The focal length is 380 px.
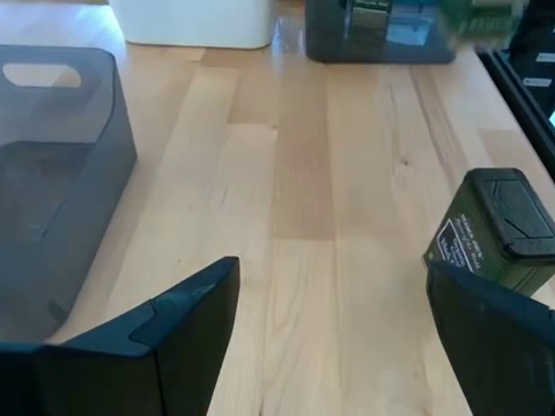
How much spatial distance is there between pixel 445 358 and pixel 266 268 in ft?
0.400

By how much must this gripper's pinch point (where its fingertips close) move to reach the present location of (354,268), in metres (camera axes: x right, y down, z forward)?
(0.038, 0.021, 0.143)

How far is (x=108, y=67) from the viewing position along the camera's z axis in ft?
0.907

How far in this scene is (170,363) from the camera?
6.7cm

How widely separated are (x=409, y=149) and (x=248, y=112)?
158 millimetres

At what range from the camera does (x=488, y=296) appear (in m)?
0.076

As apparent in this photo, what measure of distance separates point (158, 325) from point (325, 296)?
0.595 feet

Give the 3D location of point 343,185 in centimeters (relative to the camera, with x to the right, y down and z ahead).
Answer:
(5.5, -1.8, 30.4)

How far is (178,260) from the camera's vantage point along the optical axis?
25.6 cm

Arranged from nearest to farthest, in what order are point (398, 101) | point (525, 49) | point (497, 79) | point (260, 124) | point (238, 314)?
point (238, 314)
point (260, 124)
point (398, 101)
point (497, 79)
point (525, 49)

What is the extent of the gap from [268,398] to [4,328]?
0.455 ft

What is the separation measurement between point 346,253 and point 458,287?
0.578ft

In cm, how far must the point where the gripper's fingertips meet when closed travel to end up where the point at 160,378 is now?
5.7

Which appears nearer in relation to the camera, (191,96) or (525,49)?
(191,96)

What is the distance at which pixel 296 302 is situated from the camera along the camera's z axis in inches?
9.28

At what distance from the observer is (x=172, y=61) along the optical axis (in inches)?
17.11

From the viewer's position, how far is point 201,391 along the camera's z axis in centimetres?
8.2

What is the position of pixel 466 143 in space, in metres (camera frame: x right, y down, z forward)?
(0.176, -0.060, 0.341)

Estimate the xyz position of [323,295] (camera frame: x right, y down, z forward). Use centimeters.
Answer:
(3.0, 5.6, 23.9)

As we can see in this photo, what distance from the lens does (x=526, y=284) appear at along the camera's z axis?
175 millimetres

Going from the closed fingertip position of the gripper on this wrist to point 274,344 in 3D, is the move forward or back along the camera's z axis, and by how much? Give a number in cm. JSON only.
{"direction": "forward", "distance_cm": 10.9}

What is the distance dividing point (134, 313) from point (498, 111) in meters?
0.415

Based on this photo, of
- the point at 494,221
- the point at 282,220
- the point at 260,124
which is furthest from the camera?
the point at 260,124

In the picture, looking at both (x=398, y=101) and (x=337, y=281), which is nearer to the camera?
(x=337, y=281)

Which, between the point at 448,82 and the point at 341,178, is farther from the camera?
the point at 448,82

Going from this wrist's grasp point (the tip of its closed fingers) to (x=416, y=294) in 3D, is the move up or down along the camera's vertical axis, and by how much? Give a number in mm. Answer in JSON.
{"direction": "down", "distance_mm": 36}

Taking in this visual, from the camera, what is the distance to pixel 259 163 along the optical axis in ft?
1.052
